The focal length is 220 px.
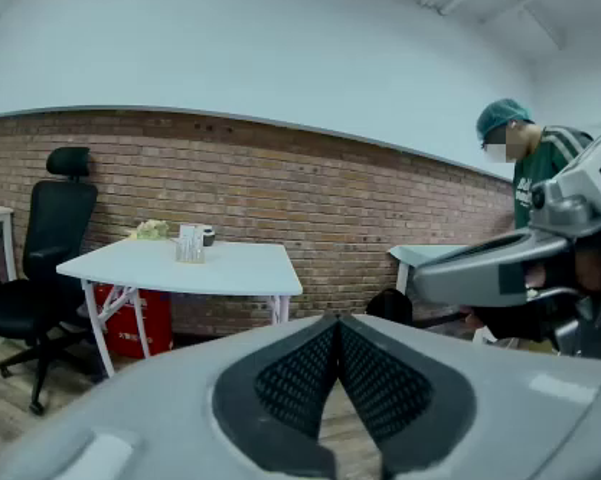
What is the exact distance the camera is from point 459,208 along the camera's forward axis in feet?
5.003

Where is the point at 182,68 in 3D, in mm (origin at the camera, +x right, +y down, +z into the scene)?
(-695, -900, 938)

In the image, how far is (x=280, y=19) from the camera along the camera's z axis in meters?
0.942

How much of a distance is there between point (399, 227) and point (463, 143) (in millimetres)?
861

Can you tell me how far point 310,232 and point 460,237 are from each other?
1.337 m

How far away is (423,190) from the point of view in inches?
56.48

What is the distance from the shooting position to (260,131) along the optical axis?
1.197m

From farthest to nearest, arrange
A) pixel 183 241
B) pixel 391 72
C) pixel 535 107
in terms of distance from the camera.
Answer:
pixel 535 107 → pixel 391 72 → pixel 183 241

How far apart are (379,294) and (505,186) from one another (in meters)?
1.797

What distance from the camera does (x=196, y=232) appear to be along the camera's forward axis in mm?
810

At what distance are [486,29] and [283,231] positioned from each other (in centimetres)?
286.8

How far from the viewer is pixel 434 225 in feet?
4.955

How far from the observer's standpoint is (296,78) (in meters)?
1.041

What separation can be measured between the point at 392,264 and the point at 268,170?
1.078 metres

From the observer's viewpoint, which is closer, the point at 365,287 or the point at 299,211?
the point at 299,211

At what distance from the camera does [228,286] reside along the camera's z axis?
0.646m

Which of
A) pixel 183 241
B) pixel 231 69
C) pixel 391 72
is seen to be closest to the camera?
pixel 183 241

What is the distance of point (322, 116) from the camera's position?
43.48 inches

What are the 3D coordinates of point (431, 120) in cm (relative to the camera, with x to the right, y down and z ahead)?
(90.8, -84.0, 120.6)

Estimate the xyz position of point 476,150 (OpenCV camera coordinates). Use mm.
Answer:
(1414, -705, 1310)

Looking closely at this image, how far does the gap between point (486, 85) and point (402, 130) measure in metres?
1.206

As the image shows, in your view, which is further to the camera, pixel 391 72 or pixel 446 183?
pixel 446 183

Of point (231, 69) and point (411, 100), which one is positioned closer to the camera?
point (231, 69)
